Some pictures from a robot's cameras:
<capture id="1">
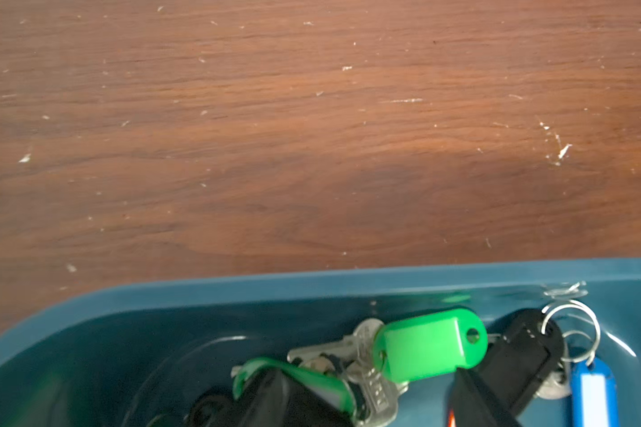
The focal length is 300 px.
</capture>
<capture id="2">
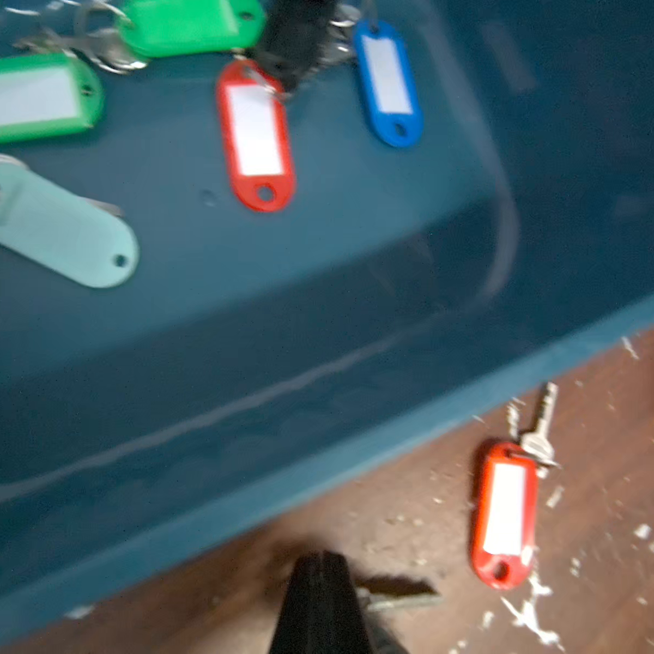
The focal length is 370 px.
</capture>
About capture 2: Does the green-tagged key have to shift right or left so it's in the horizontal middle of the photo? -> right
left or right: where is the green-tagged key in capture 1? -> right
